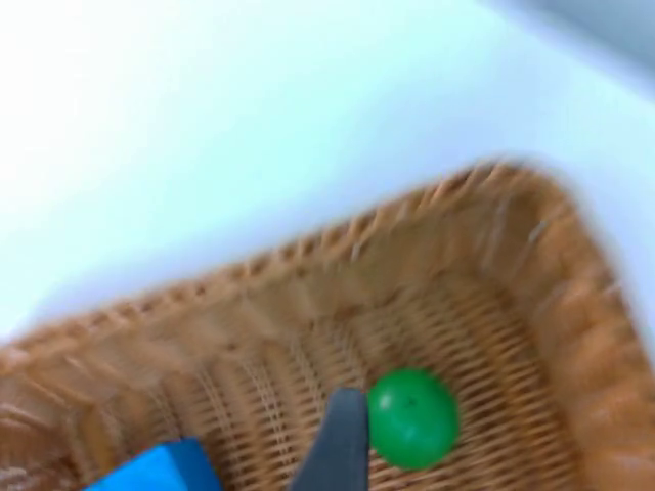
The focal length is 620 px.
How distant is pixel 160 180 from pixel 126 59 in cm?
7.0

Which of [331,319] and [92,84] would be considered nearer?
[331,319]

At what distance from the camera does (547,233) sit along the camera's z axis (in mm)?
280

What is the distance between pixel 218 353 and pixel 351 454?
0.740ft

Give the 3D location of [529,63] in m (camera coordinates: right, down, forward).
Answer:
(0.109, -0.108, 0.339)

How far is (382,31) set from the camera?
0.34m

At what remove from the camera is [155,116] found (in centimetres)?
34.3

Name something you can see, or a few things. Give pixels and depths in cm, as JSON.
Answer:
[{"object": "ball", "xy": [411, 417], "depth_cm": 27.3}, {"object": "blue cube", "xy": [155, 472], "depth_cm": 25.9}]

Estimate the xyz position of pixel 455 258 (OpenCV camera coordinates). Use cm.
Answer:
(6.5, -0.3, 31.3)

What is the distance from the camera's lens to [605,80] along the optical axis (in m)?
0.34

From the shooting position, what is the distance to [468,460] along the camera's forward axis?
30.2 cm

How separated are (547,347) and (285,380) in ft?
0.42

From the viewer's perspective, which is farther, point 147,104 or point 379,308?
point 147,104

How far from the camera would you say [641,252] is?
32.2 centimetres

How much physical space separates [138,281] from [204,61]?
126mm

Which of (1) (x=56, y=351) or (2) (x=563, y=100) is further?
(2) (x=563, y=100)

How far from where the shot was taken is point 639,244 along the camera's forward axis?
32.3cm

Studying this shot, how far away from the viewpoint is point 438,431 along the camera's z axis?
0.27 metres
